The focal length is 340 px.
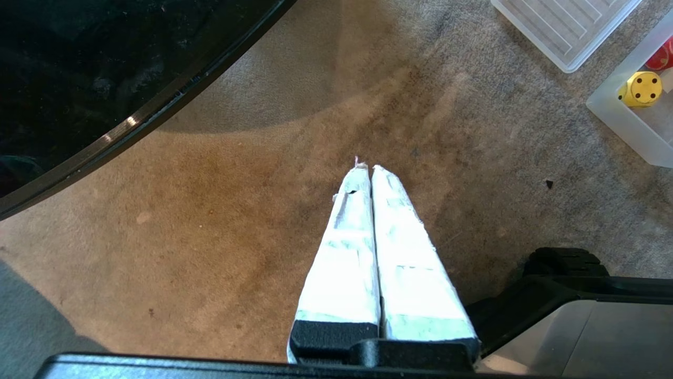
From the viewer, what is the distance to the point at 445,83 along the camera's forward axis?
56.7 cm

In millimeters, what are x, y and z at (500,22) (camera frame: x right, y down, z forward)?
(272, -287, 555)

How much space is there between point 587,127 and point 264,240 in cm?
58.5

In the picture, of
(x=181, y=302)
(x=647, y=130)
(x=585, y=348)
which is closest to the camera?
(x=585, y=348)

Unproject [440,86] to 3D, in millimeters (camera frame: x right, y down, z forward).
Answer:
(176, -184, 568)

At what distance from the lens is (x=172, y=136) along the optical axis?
588 millimetres

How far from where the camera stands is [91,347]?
2.124 feet

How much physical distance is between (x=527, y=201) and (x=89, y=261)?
2.586 feet

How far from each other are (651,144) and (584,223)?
0.503ft

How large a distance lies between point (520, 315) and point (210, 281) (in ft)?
1.623

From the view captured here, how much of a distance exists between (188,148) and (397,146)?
36.1 centimetres

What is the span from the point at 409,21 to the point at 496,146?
254 millimetres

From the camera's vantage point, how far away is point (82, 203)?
0.606 meters

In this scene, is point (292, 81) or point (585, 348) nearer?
point (585, 348)

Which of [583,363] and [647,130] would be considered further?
[647,130]

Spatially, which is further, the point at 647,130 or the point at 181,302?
the point at 181,302

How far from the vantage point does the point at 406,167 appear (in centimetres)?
58.3

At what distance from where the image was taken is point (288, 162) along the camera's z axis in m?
0.588

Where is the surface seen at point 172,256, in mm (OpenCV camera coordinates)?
(-292, 107, 612)

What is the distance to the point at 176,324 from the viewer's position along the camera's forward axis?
0.628 metres

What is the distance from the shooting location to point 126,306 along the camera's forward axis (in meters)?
0.628

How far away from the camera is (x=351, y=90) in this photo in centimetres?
57.3

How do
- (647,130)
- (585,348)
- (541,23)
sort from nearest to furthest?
(585,348), (647,130), (541,23)
